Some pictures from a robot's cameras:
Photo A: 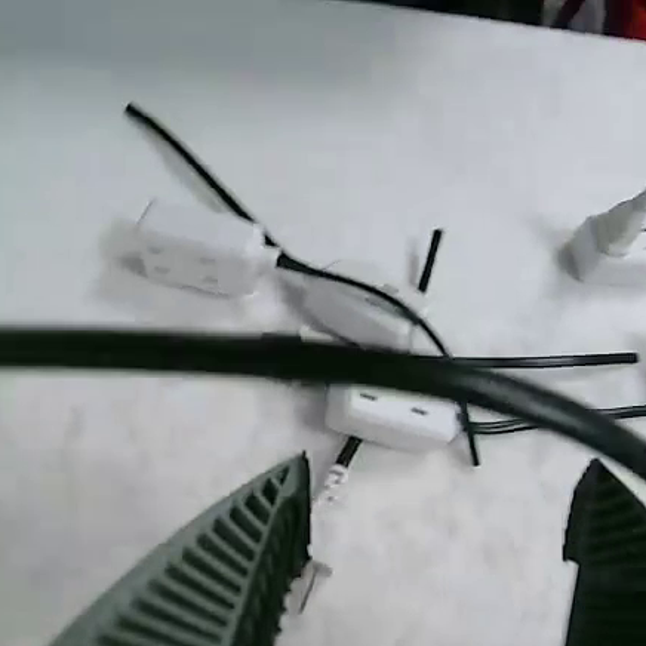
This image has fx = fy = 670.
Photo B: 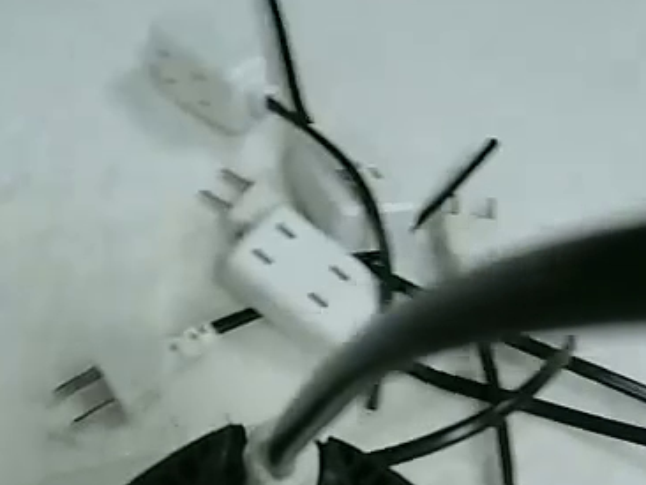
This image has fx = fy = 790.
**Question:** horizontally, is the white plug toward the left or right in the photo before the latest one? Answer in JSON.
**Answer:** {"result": "right"}

